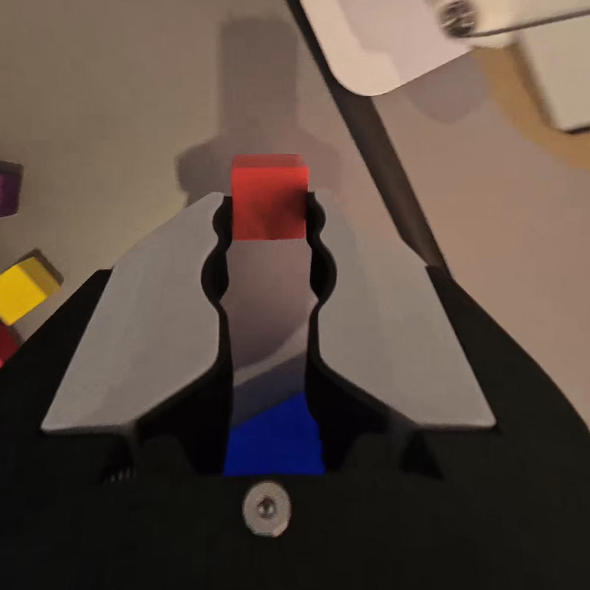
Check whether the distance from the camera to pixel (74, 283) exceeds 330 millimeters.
no
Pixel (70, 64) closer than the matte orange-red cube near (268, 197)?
no
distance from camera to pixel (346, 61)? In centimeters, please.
24.6 centimeters
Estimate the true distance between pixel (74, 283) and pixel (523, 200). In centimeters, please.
31.8 centimeters
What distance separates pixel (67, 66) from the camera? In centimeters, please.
21.5 centimeters
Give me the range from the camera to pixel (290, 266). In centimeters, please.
28.3 centimeters
